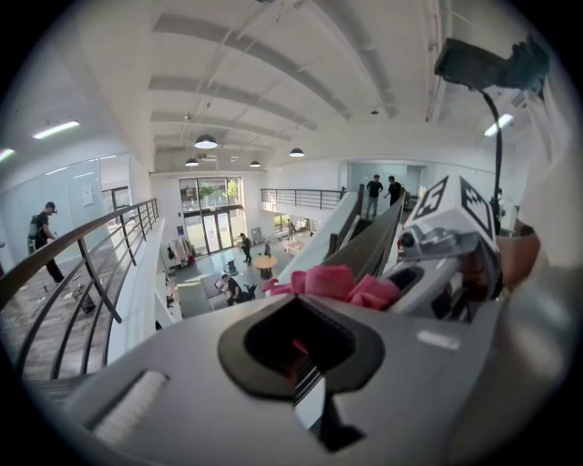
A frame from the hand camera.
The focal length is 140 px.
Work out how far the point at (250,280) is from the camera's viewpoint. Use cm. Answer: 522 cm
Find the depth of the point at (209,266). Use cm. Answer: 597 cm
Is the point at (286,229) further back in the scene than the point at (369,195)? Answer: Yes
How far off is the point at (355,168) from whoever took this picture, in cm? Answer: 588 cm
